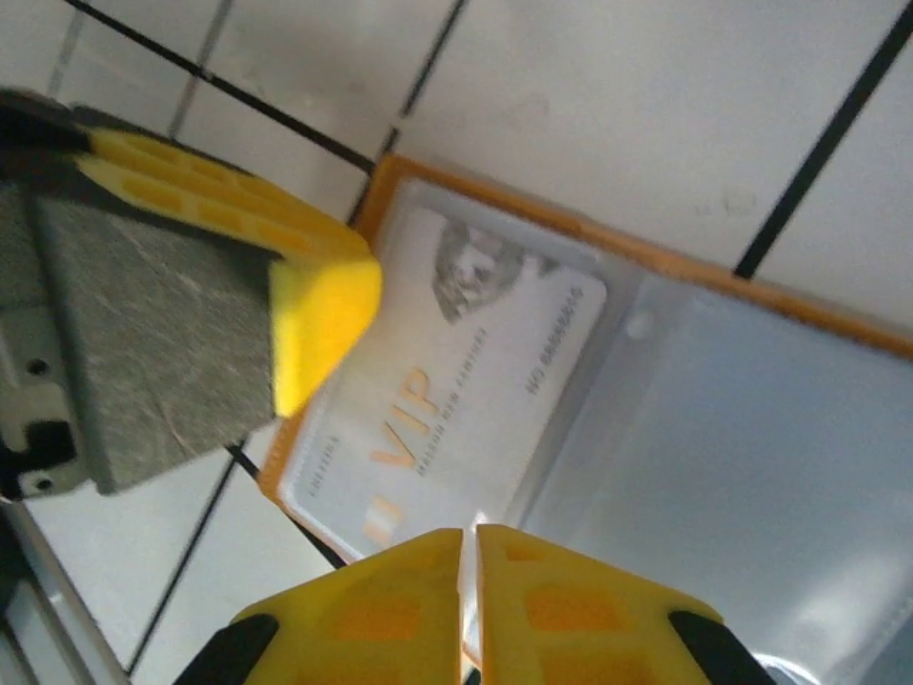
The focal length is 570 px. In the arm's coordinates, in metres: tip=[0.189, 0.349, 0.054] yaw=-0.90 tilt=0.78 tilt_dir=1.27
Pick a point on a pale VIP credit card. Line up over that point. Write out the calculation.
Pale VIP credit card: pixel (427, 373)
Going straight down, the gripper lands at: (546, 525)
Offset right in the picture ~ -0.033 m
Offset up in the picture ~ 0.036 m
Picture right, in the arm's axes = (cos(yaw), sin(yaw)) = (cos(-0.90), sin(-0.90)) = (0.622, -0.783)
Picture up, in the arm's axes = (-sin(yaw), cos(yaw)) = (0.783, 0.622)
Move = offset right * picture right + offset up * picture up = -0.033 * (0.622, -0.783) + 0.036 * (0.783, 0.622) = (0.008, 0.048) m
Target = tip + move = (0.189, 0.349) + (0.008, 0.048) = (0.197, 0.397) m
Length of the move = sqrt(0.008**2 + 0.048**2) = 0.049 m
Already lined up (within 0.02 m)? 0.049 >= 0.02, so no
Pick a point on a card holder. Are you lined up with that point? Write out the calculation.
Card holder: pixel (471, 193)
Going straight down, the gripper lands at: (546, 525)
Offset right in the picture ~ -0.017 m
Offset up in the picture ~ 0.081 m
Picture right, in the arm's axes = (cos(yaw), sin(yaw)) = (cos(-0.90), sin(-0.90)) = (0.622, -0.783)
Picture up, in the arm's axes = (-sin(yaw), cos(yaw)) = (0.783, 0.622)
Move = offset right * picture right + offset up * picture up = -0.017 * (0.622, -0.783) + 0.081 * (0.783, 0.622) = (0.053, 0.064) m
Target = tip + move = (0.189, 0.349) + (0.053, 0.064) = (0.242, 0.413) m
Length of the move = sqrt(0.053**2 + 0.064**2) = 0.083 m
Lined up (within 0.02 m)? 0.083 >= 0.02, so no
